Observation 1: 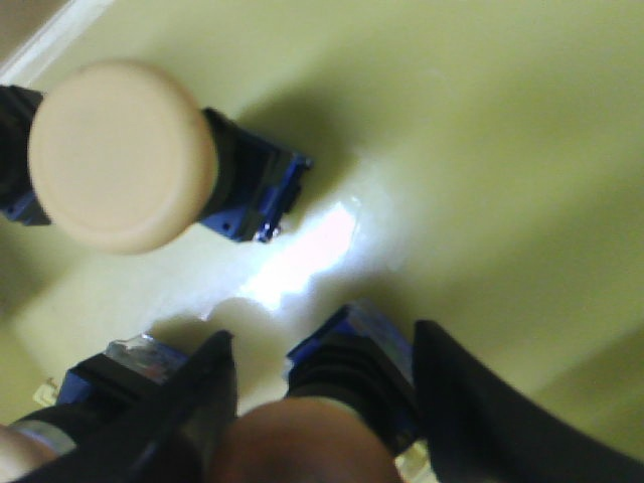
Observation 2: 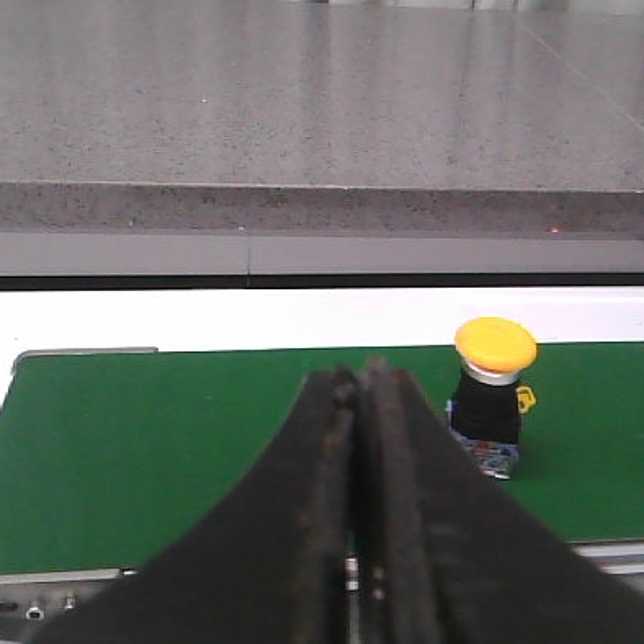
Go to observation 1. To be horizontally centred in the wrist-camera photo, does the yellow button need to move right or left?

Right

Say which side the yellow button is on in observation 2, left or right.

Right

